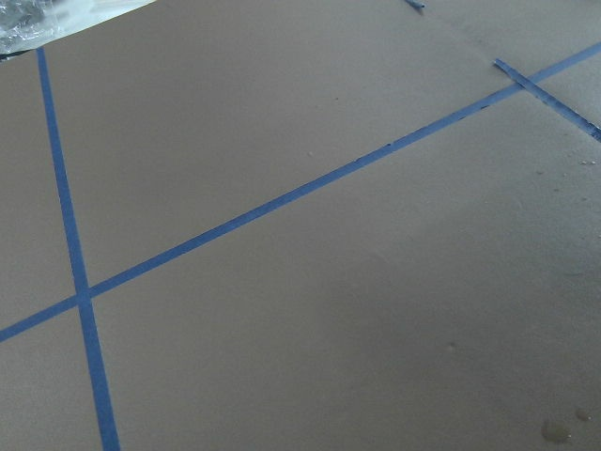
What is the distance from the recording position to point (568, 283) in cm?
27.4

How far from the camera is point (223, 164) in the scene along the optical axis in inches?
15.08

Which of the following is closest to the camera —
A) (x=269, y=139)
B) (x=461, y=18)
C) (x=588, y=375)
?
(x=588, y=375)

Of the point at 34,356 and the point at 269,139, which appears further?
the point at 269,139

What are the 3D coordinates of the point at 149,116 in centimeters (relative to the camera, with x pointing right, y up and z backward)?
(-15.2, 11.1, -43.8)

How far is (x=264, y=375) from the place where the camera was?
10.77 inches

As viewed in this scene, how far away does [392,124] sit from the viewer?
377mm

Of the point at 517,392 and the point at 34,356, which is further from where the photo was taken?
the point at 34,356

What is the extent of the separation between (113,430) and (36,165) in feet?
0.92

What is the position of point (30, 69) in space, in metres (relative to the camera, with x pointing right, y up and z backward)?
(-0.328, 0.193, -0.527)

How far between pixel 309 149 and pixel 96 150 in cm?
21.0

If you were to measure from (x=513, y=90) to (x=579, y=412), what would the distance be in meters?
0.26

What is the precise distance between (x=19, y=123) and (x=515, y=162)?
48.9 centimetres

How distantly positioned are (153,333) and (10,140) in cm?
30.0

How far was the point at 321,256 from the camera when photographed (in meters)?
0.32

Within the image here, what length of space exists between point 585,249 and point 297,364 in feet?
0.66

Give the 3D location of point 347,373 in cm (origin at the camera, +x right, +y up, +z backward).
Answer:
(2.8, -8.8, -26.5)

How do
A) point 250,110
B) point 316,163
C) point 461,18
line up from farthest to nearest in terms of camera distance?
point 461,18 → point 250,110 → point 316,163

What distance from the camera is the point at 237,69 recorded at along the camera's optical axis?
0.46 meters

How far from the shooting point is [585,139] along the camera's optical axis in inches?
13.17

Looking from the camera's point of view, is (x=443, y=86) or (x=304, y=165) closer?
(x=304, y=165)

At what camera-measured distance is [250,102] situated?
0.42 m

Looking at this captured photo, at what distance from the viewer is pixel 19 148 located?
0.44 metres
